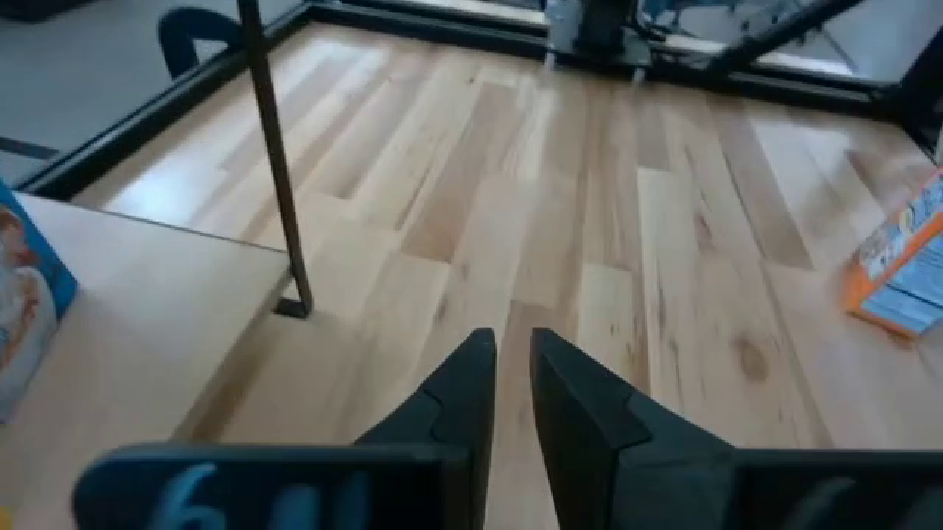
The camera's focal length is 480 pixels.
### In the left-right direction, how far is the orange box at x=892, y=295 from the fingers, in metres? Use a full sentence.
Lining my fingers up with the orange box at x=892, y=295 takes a sideways move of 0.26 metres right.

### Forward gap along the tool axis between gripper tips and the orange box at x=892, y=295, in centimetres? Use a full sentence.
The along-axis distance from the fingertips to the orange box at x=892, y=295 works out to 19 centimetres.

